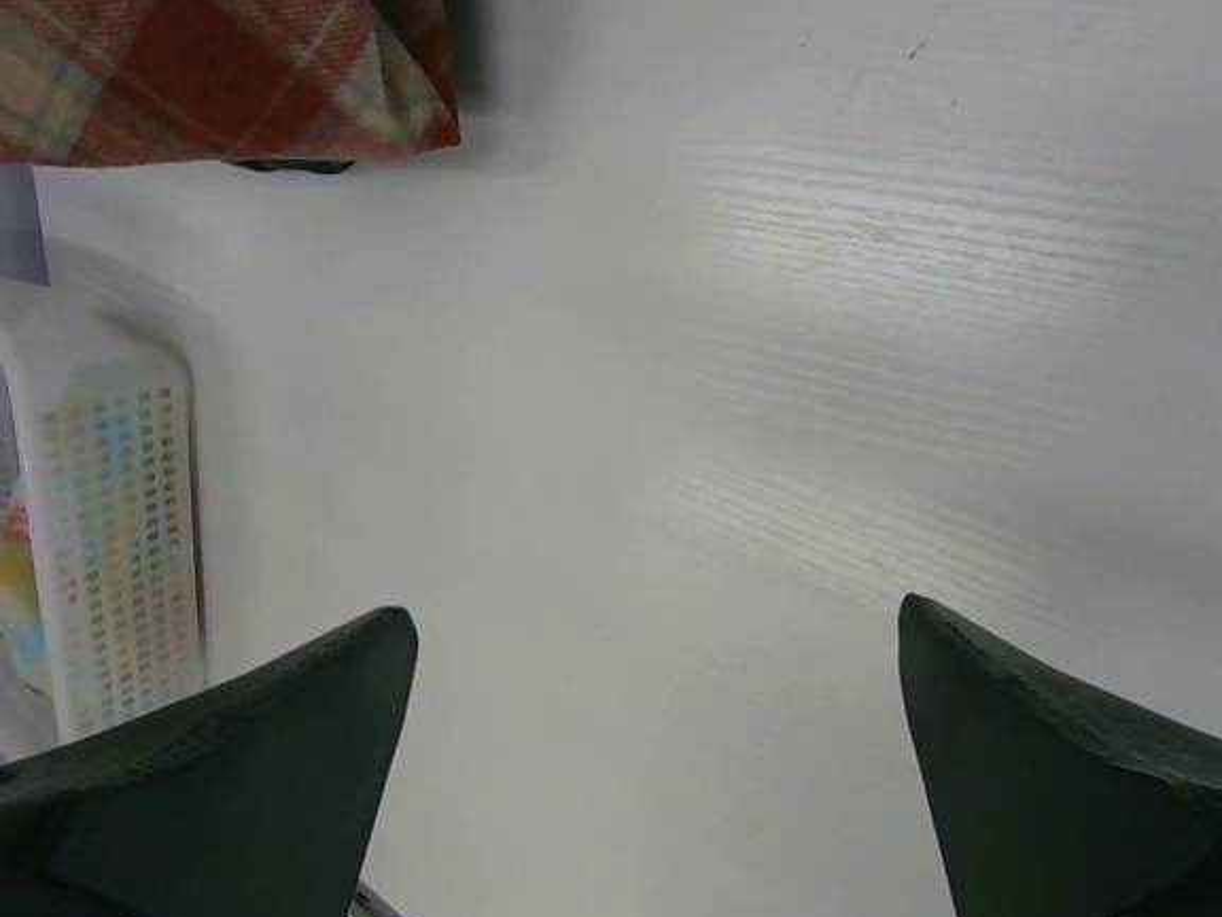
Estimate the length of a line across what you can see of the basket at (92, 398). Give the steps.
Real size ~ 10.2 cm
Opposite edges: (28, 523), (191, 523)
Apparent size = 191 - 28 = 163 px
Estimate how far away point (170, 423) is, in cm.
52.6
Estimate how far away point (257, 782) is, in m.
0.09
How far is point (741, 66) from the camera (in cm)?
26.4
